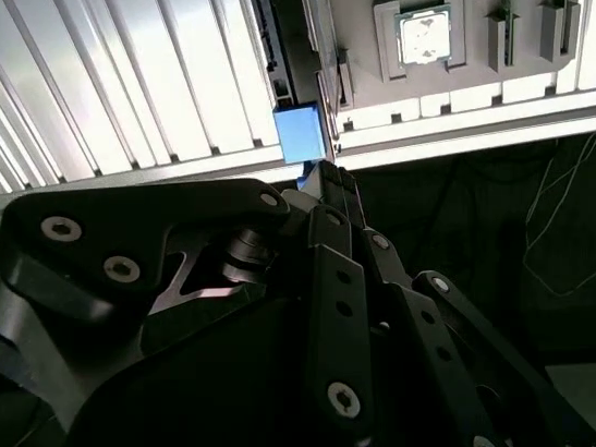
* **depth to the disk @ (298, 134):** 20.0 cm.
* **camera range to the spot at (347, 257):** 10.5 cm.
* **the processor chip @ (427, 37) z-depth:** 29.9 cm.
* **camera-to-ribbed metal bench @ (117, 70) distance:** 34.9 cm.
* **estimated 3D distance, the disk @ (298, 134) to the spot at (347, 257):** 10.8 cm.
